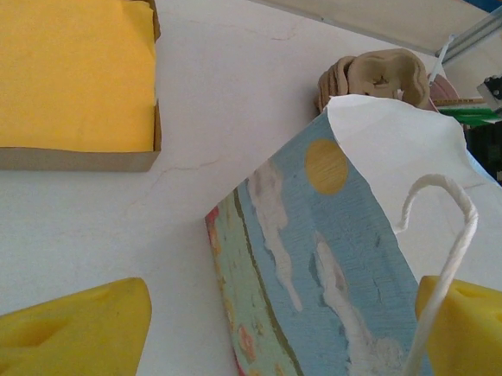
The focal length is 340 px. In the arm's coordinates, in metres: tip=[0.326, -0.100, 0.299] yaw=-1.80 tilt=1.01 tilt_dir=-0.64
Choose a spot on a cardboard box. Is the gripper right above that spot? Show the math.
Cardboard box: pixel (77, 158)
Where the gripper would land: (122, 318)
Offset right in the image ≈ -0.067 m
Offset up in the image ≈ 0.130 m
Image right, in the arm's axes = (cos(yaw), sin(yaw)) = (cos(-1.80), sin(-1.80)) = (-0.227, -0.974)
Image up, in the arm's axes = (-sin(yaw), cos(yaw)) = (0.974, -0.227)
Move = offset right × image right + offset up × image up = -0.067 × (-0.227, -0.974) + 0.130 × (0.974, -0.227) = (0.142, 0.036) m
New position = tip + move = (0.326, -0.100) + (0.142, 0.036) = (0.468, -0.064) m
Distance to move = √(0.142² + 0.036²) = 0.146 m
Lined up (within 0.02 m)? 0.146 ≥ 0.02, so no
